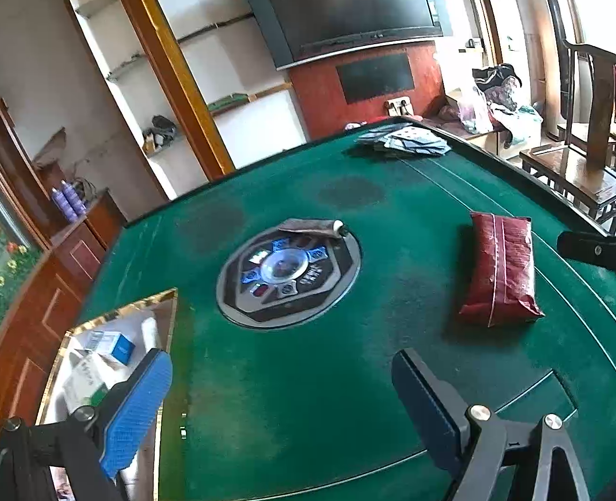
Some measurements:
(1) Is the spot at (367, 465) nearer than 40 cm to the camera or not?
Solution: yes
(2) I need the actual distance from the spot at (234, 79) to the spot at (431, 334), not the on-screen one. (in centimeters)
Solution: 161.0 cm
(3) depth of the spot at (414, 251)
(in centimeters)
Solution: 32.5 cm
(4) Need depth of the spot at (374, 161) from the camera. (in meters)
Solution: 0.536 m
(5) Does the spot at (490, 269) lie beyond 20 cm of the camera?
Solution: yes
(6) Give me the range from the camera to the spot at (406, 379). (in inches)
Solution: 3.8 in
